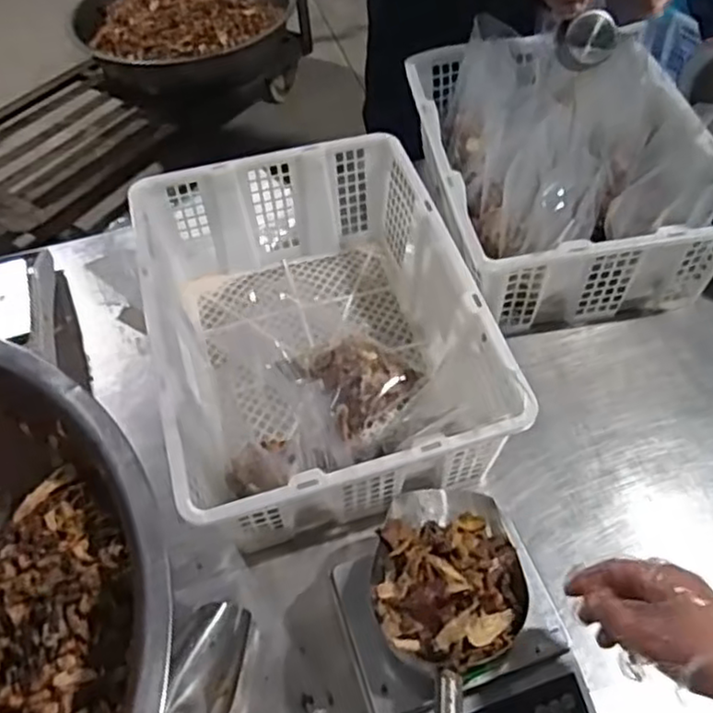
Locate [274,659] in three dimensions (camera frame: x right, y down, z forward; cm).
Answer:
(-8.2, 30.6, 69.4)

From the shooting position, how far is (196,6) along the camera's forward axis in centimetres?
246.9

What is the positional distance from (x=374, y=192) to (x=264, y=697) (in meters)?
0.660

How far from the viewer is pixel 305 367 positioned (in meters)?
0.852

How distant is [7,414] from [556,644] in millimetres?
600

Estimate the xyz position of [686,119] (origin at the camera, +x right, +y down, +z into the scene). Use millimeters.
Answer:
(443, -317, 908)

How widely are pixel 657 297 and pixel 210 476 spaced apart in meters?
0.629

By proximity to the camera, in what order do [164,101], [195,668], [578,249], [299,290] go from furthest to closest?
[164,101], [299,290], [578,249], [195,668]

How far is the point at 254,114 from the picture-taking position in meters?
2.760

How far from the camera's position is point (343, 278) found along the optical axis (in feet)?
3.273

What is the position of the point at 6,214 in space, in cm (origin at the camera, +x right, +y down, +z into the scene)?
(-102.0, -41.5, 205.6)

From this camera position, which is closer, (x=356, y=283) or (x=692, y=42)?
(x=356, y=283)

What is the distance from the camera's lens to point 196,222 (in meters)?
0.937

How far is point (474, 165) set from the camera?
1.017 metres

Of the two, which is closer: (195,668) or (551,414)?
(195,668)

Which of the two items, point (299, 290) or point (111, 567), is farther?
point (299, 290)

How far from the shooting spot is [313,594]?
0.723 m

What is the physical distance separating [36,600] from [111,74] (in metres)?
2.279

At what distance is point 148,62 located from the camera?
7.674ft

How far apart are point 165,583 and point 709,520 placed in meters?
0.582

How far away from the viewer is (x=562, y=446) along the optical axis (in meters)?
0.815

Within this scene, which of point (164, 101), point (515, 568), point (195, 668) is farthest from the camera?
point (164, 101)

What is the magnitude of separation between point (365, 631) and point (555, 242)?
0.476 metres
